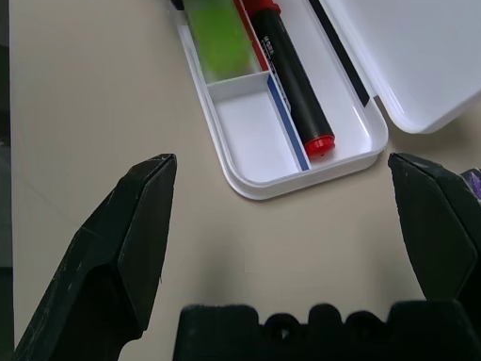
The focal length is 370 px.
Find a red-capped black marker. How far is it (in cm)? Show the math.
Pixel: (309, 118)
Endpoints: (275, 72), (300, 61)
Apparent size = √((300 - 275)² + (72 - 61)²) = 27 px
Real size ≈ 1.5 cm
Distance from the camera = focal length × real size / apparent size = 370 × 1.5 / 27 = 20.6 cm
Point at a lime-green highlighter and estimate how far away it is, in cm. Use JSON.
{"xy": [225, 49], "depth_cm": 20.8}
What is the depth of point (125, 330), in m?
0.087
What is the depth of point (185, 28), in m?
0.219
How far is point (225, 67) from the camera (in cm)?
20.5
